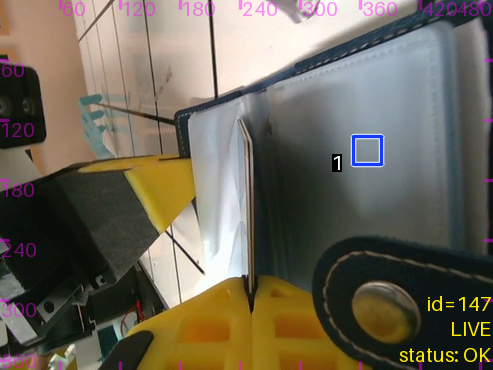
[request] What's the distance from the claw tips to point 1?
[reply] 2.0 inches
